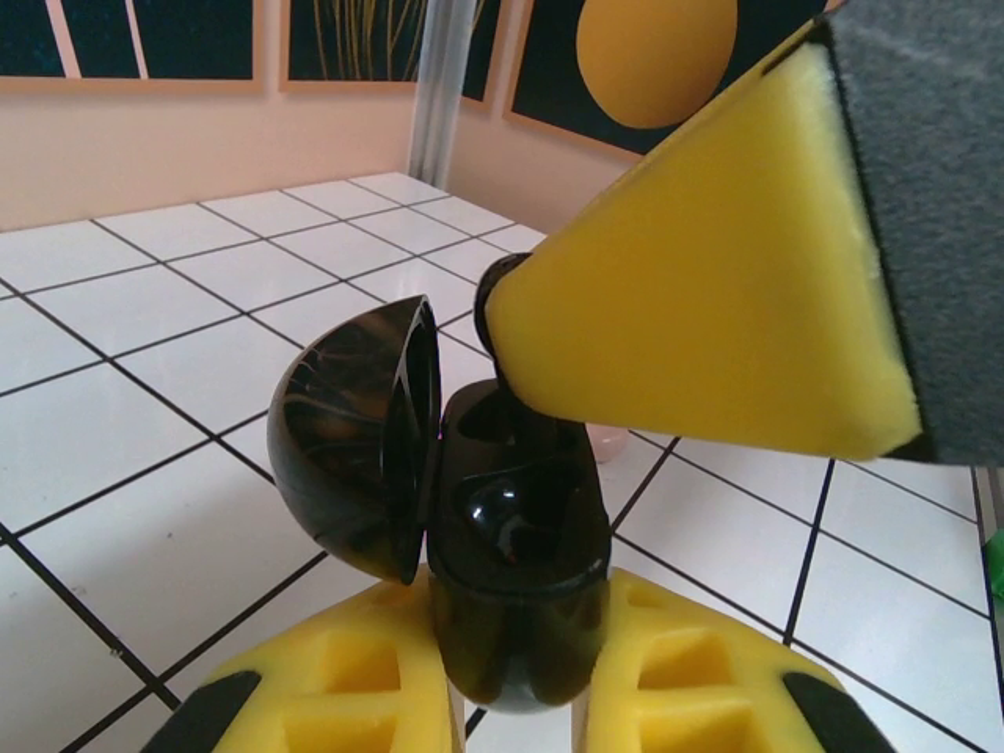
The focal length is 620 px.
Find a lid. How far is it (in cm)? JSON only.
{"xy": [353, 414], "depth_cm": 6.3}
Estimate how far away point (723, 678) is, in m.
0.065
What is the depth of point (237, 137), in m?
0.608
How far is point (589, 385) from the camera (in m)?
0.064
